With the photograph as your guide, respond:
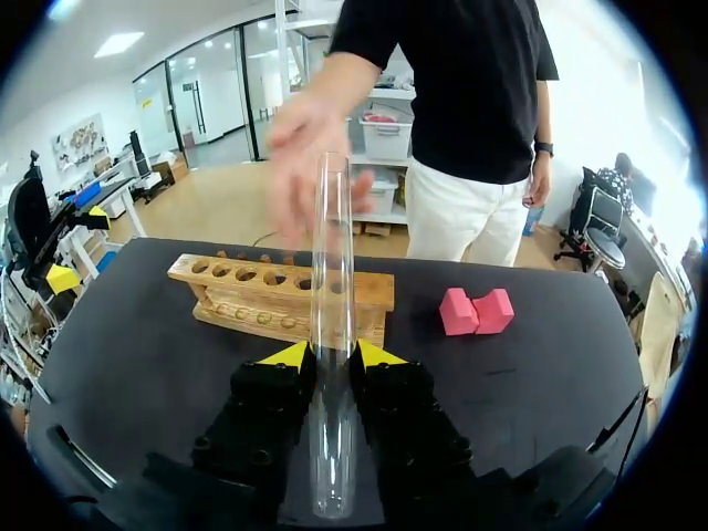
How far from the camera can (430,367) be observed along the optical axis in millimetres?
214

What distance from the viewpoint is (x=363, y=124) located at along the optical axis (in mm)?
1103

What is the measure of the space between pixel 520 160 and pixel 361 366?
50.2 cm

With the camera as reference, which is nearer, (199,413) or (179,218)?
(199,413)

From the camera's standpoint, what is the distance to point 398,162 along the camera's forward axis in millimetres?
1255

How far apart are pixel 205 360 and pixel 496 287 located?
0.403m

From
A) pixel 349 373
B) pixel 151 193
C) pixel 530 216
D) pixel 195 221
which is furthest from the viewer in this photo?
pixel 151 193

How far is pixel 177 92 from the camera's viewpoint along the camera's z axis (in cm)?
257.8

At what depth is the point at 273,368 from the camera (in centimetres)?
7.7

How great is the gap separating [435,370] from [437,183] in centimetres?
35.9

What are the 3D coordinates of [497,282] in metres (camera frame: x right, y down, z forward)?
(0.240, 0.038, 0.297)

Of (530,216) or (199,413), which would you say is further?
(530,216)

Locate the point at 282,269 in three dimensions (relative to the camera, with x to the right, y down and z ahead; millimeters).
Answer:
(-53, 11, 213)

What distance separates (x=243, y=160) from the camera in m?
3.235

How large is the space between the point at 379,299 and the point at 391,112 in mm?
1208

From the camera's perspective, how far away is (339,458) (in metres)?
0.078

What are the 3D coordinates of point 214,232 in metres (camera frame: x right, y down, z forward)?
(-1.110, -0.218, 1.851)

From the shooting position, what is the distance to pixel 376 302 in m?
0.180

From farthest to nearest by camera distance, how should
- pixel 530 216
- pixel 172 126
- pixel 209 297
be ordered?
pixel 172 126, pixel 530 216, pixel 209 297

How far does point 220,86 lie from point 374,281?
460.6cm

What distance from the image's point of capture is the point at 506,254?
20.40 inches

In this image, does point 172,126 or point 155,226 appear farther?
point 172,126

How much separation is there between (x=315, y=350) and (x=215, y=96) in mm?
4702
